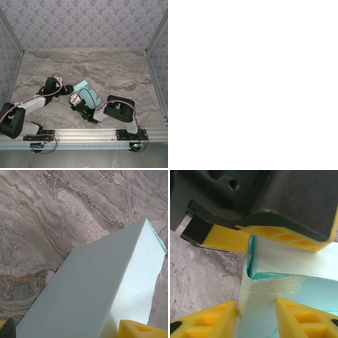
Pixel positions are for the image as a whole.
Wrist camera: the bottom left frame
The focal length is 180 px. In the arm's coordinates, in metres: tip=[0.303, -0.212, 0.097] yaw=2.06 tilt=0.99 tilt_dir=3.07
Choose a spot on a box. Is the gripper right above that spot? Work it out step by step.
Box: pixel (95, 299)
Where the gripper would land: (5, 327)
Error right in the image ≈ 0.022 m
Error up in the image ≈ 0.018 m
Image right, in the arm's axes = (cos(yaw), sin(yaw)) = (cos(2.06), sin(2.06)) = (-0.470, 0.883)
Image up, in the arm's axes = (-sin(yaw), cos(yaw)) = (-0.883, -0.470)
Move = error right * image right + error up * image up = 0.022 * (-0.470, 0.883) + 0.018 * (-0.883, -0.470) = (-0.026, 0.011) m
New position = tip + move = (0.303, -0.212) + (-0.026, 0.011) = (0.277, -0.201) m
Distance to move = sqrt((-0.026)^2 + 0.011^2) = 0.028 m
Lined up (within 0.02 m)? 0.028 >= 0.02, so no
